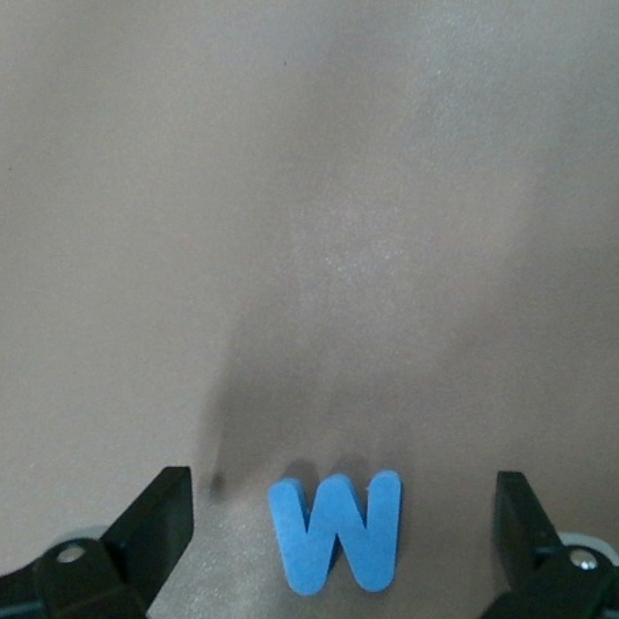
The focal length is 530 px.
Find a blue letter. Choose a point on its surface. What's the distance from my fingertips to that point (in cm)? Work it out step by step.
Where the fingertips would meet: at (344, 497), depth ≈ 16.4 cm
Blue letter: at (308, 536), depth ≈ 14.6 cm
Ahead = object depth − fingertip depth = 14.6 − 16.4 = -1.8 cm
Right of the fingertips ≈ -0.9 cm
Down from the fingertips ≈ 0.4 cm
Distance = √(ahead² + right² + down²) = √((-1.8)² + (-0.9)² + 0.4²) = 2.1 cm
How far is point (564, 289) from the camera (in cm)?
15.7
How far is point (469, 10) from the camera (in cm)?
17.2
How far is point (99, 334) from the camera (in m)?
0.168
